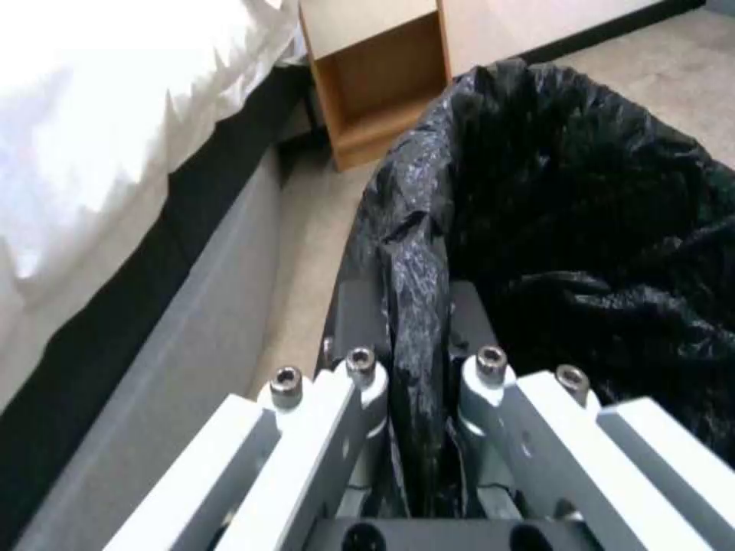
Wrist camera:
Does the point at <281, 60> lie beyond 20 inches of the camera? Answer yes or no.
yes
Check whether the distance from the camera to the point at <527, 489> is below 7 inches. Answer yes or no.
yes
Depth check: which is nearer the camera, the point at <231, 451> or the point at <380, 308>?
the point at <231, 451>
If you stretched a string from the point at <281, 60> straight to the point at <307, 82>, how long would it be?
around 12.6 inches
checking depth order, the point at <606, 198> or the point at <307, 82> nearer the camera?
the point at <606, 198>
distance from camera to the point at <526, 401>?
around 3.1 inches
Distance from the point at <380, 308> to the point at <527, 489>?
around 2.0 inches
